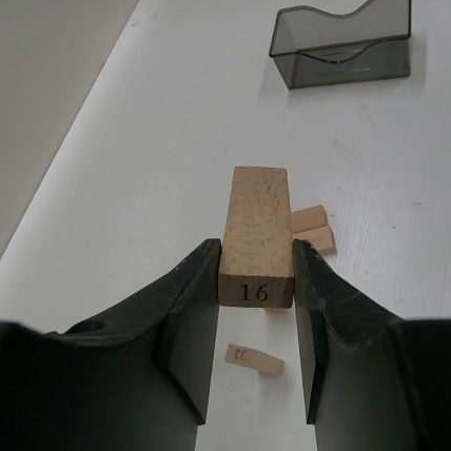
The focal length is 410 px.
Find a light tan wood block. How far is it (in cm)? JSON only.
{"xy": [255, 277], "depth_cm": 13.1}
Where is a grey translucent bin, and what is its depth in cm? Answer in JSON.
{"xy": [321, 47], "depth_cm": 54.6}
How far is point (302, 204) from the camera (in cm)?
45.1
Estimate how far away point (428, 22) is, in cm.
50.6
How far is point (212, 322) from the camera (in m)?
0.119
